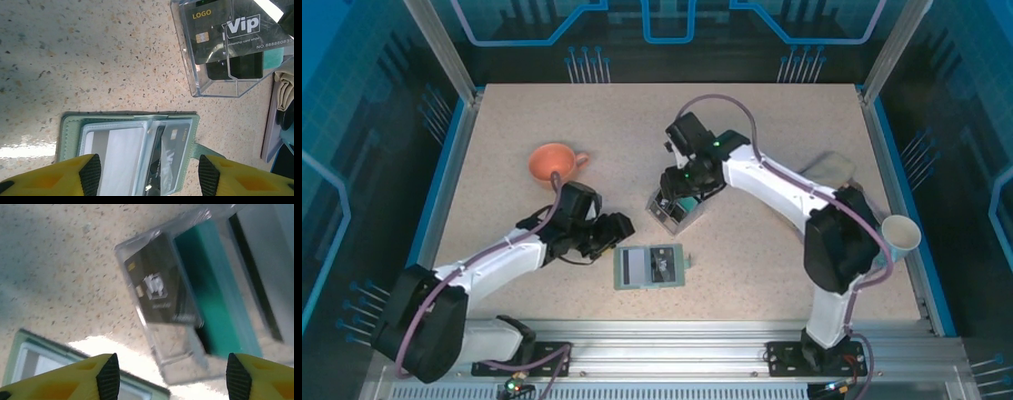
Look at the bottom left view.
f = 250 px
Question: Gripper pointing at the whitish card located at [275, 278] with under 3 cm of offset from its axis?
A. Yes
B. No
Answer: B. No

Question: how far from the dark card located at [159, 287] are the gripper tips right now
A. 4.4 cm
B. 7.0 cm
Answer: B. 7.0 cm

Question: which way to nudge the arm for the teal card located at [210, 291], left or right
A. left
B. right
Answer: B. right

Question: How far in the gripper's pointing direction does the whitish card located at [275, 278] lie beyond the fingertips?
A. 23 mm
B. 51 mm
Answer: B. 51 mm

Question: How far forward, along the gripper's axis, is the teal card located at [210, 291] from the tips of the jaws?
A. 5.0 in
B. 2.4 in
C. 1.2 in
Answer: B. 2.4 in

